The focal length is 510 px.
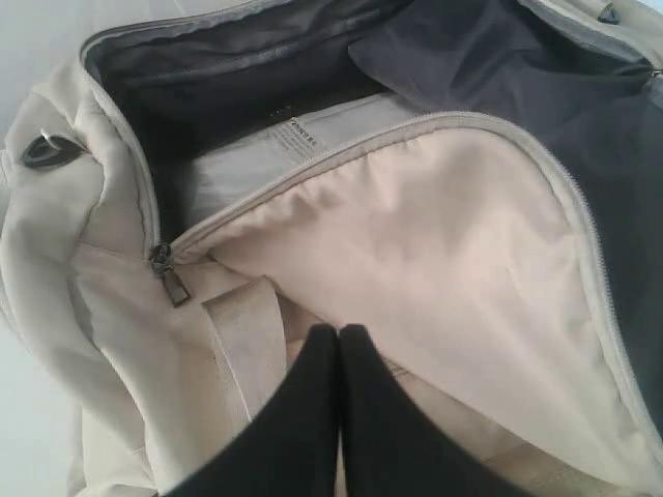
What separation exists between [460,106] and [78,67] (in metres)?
0.264

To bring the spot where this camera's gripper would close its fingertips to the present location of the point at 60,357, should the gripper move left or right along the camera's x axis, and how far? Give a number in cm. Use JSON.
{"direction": "left", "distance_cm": 11.9}

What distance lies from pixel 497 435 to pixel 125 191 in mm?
225

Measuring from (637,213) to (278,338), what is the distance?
0.634ft

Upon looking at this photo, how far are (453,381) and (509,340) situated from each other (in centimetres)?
3.4

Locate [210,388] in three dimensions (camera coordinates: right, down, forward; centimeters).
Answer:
(-6.2, 8.5, 26.6)

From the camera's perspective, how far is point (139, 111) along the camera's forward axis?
410mm

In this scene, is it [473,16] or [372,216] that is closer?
[372,216]

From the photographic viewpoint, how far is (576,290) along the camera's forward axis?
0.215m

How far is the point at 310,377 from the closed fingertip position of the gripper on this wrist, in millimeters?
30

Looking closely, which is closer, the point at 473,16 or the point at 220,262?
the point at 220,262

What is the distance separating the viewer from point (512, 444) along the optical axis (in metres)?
0.253

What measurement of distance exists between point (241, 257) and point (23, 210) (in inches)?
4.37

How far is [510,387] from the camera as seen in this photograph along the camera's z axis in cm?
24.2

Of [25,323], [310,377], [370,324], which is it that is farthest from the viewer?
[370,324]

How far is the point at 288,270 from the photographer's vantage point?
0.950 ft

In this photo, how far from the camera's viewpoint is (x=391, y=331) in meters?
0.267

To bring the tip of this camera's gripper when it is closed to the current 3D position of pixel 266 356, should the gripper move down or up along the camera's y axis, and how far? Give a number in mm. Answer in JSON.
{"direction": "down", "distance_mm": 32}

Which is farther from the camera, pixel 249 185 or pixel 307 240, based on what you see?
pixel 249 185

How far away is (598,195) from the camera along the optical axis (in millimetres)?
270

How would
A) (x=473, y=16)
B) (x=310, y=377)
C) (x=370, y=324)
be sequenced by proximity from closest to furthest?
(x=310, y=377)
(x=370, y=324)
(x=473, y=16)

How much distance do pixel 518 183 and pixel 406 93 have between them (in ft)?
0.648

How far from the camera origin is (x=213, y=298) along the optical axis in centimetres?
27.8

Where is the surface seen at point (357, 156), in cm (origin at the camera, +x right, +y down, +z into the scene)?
(1.4, -3.3, 24.8)

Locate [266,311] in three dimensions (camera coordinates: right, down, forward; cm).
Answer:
(-3.3, 4.5, 26.5)

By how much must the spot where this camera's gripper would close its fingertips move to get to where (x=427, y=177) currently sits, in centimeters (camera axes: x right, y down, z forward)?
(4.5, -5.5, 12.2)

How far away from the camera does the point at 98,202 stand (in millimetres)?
255
